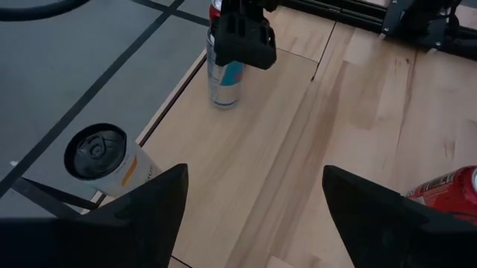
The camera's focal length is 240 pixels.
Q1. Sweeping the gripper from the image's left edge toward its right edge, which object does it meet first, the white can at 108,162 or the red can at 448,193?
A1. the white can

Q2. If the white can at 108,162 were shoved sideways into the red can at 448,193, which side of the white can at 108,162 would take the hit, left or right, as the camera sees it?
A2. right

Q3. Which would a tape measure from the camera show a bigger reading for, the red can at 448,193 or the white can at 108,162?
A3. the red can

